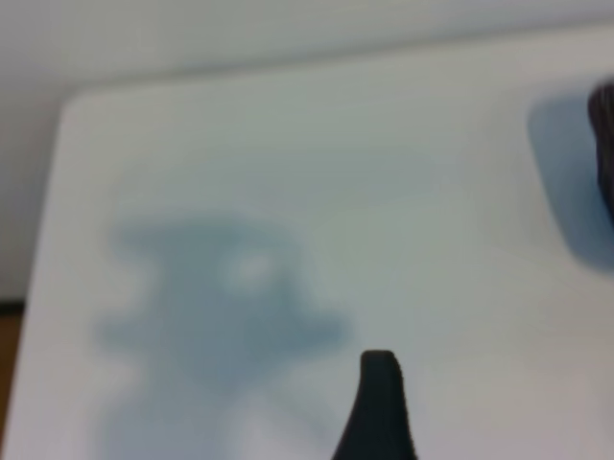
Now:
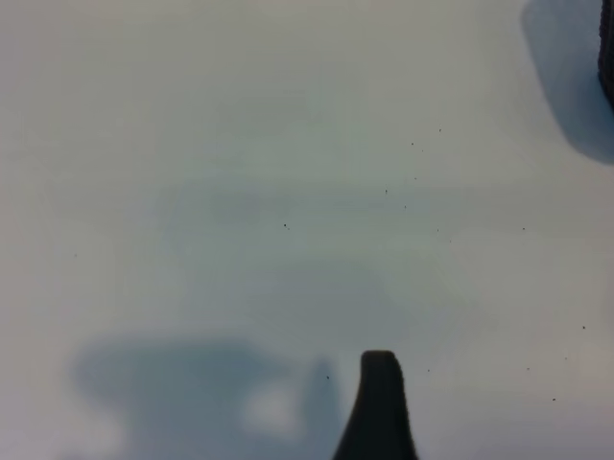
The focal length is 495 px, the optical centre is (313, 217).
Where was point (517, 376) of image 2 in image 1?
out of view
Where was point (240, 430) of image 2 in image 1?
out of view
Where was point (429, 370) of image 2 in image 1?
out of view
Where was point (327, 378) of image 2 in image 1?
out of view
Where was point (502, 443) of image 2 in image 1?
out of view
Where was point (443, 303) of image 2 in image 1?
out of view
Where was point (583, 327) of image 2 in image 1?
out of view
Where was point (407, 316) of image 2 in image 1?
out of view
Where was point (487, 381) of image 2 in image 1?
out of view
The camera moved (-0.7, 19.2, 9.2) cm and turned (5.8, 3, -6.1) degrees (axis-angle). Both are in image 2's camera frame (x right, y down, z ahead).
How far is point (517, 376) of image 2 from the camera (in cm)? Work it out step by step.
Match in image 1: out of view, so can't triangulate
Depth by eye ~ 23.6 cm
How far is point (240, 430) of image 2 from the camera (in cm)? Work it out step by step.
Match in image 1: out of view, so can't triangulate
Depth by eye ~ 22.2 cm
